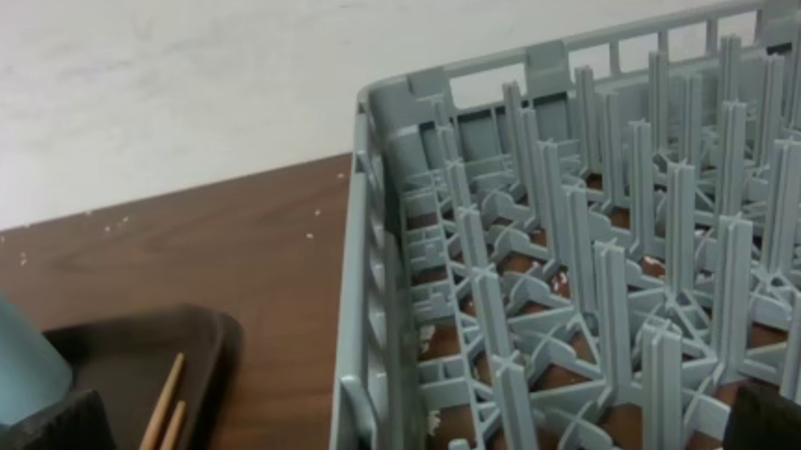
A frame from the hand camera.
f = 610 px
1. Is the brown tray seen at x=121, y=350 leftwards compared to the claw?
Yes.
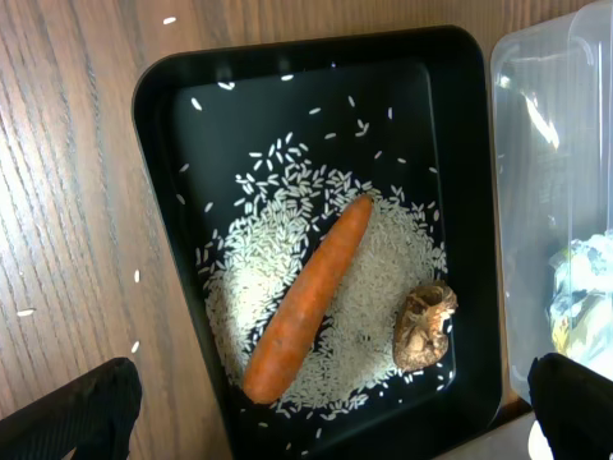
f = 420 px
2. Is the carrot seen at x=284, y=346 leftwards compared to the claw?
Yes.
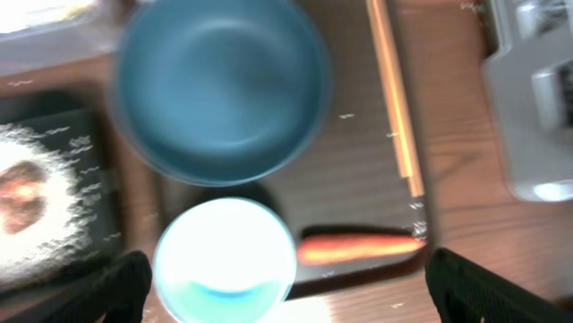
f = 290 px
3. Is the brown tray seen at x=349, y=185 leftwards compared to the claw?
No.
